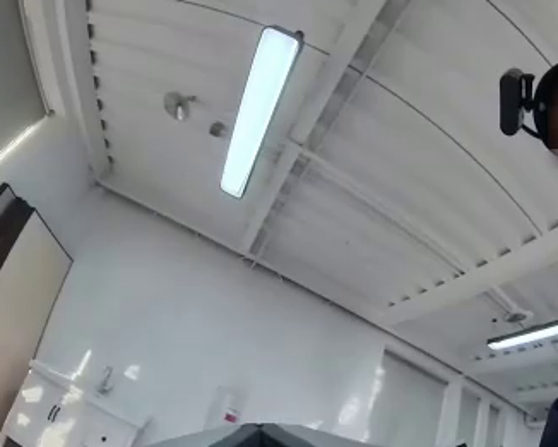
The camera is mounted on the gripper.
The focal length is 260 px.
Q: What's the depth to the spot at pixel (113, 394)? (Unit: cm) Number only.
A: 176
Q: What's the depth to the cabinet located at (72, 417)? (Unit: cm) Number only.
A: 122
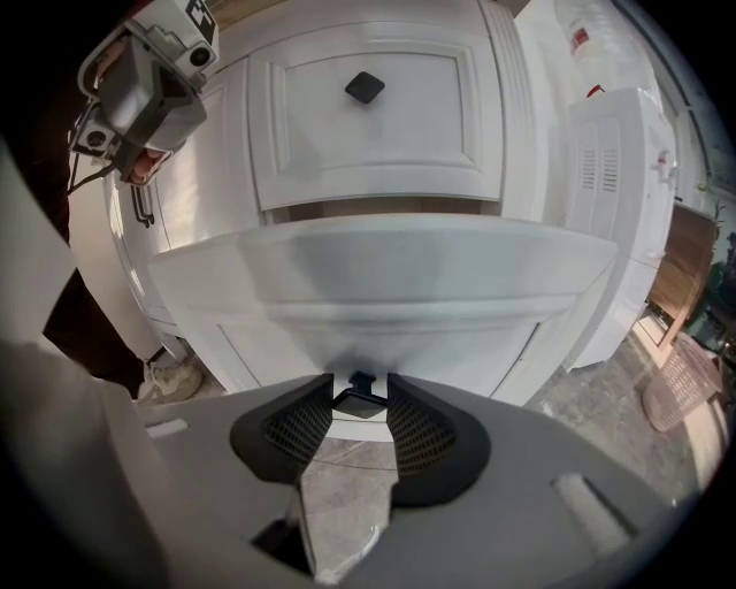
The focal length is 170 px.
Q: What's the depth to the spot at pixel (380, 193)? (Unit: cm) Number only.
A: 18
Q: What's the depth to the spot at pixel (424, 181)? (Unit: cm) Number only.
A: 16
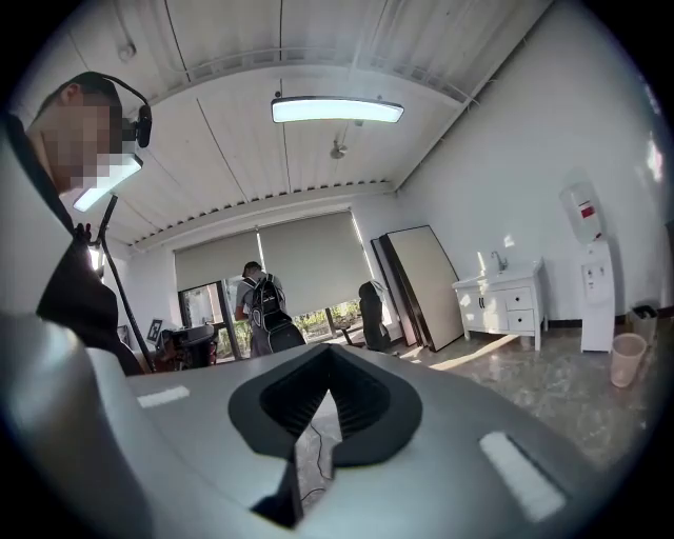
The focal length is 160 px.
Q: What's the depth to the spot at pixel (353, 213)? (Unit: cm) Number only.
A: 295
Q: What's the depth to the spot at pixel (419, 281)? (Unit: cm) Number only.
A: 214
